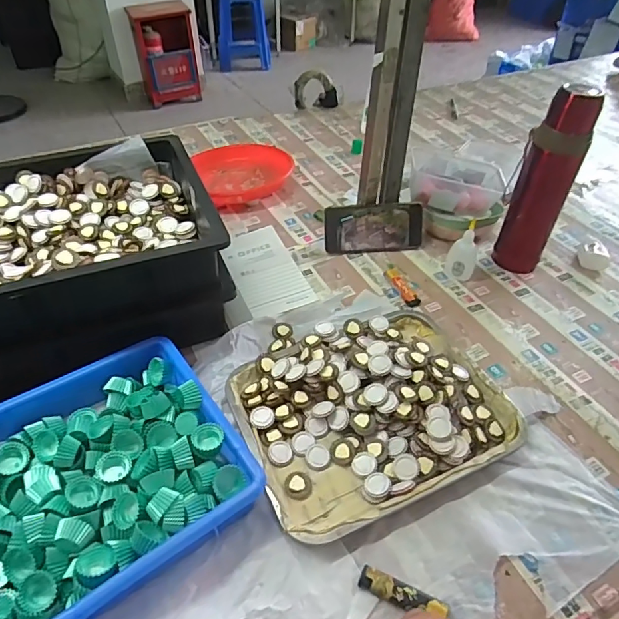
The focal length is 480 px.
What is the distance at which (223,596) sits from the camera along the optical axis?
16.98 inches

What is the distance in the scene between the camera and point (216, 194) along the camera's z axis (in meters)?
0.898

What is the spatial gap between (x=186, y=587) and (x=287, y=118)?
1079 millimetres

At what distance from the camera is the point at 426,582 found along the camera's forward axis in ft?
1.456

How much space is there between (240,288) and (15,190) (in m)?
0.339

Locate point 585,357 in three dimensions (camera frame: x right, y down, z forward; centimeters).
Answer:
(37.2, 6.4, 64.4)

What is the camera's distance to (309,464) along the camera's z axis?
0.527 m

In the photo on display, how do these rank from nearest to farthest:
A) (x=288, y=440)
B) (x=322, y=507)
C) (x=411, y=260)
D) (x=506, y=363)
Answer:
1. (x=322, y=507)
2. (x=288, y=440)
3. (x=506, y=363)
4. (x=411, y=260)

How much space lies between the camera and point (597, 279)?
0.778 metres

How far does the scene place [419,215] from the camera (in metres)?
0.792

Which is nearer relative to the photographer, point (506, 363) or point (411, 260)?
point (506, 363)

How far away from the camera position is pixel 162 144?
0.729m

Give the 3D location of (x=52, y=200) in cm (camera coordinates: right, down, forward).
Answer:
(-35.6, -15.2, 66.2)

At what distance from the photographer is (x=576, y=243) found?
2.738 ft

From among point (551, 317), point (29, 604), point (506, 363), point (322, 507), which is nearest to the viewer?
point (29, 604)

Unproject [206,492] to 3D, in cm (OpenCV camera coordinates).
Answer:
(-10.0, 17.8, 46.3)

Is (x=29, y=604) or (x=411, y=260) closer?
(x=29, y=604)

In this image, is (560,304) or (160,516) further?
(560,304)

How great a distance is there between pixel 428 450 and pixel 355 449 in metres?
0.079

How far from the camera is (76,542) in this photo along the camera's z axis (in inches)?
16.91

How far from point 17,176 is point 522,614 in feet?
2.599

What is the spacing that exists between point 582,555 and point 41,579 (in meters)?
0.496

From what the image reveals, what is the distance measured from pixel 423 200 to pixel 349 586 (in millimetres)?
620
